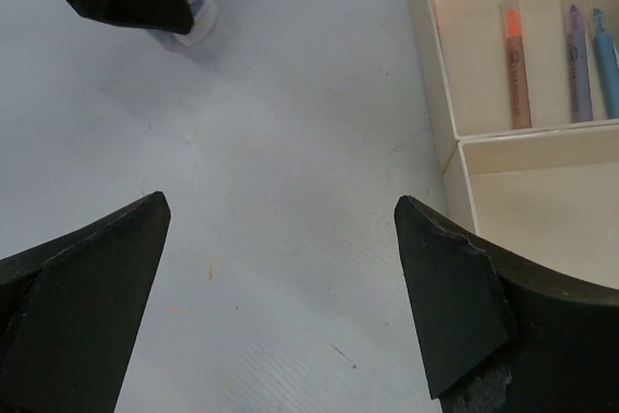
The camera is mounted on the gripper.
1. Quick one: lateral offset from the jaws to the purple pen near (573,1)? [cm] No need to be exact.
Right 22 cm.
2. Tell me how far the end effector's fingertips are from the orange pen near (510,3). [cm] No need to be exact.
30 cm.
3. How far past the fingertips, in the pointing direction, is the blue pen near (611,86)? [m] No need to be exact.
0.15 m.
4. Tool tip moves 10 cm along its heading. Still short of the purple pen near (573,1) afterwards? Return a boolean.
True
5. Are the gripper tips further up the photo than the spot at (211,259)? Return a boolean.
True.
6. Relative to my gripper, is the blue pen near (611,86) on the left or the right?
Right.
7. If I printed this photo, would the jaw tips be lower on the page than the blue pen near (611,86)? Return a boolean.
True.
